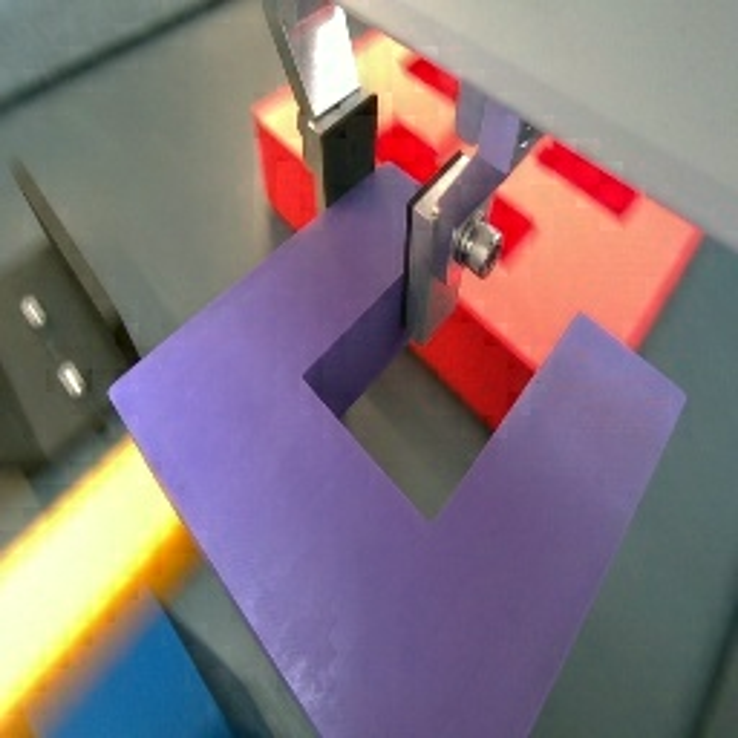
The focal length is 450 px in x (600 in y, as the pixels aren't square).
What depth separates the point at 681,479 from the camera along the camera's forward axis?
0.237m

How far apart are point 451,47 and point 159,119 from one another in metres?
0.361

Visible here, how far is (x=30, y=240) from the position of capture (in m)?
0.302

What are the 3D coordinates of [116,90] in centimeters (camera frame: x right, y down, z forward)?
(-21.0, -17.9, 38.2)

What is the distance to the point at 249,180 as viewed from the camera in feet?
1.098

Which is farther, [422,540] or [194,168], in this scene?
[194,168]

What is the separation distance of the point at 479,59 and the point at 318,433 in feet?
0.225

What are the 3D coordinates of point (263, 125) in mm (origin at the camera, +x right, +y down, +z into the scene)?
(-60, -113, 277)

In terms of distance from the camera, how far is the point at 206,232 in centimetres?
31.0

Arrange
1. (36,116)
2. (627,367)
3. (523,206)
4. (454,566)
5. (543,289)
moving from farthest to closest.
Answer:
(36,116)
(523,206)
(543,289)
(627,367)
(454,566)

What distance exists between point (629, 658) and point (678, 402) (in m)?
0.127

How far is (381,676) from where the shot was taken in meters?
0.085

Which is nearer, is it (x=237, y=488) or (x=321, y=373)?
(x=237, y=488)

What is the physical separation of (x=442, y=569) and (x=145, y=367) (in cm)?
8.4

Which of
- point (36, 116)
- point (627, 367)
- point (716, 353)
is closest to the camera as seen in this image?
point (627, 367)

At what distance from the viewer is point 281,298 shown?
131 millimetres

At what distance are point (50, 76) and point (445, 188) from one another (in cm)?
41.2

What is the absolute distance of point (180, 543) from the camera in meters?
0.192

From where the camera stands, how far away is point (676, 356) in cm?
27.3

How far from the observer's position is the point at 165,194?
1.068 feet

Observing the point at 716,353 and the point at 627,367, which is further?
the point at 716,353

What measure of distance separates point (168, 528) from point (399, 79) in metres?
0.252

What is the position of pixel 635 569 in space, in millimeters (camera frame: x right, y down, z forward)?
(133, 73, 216)
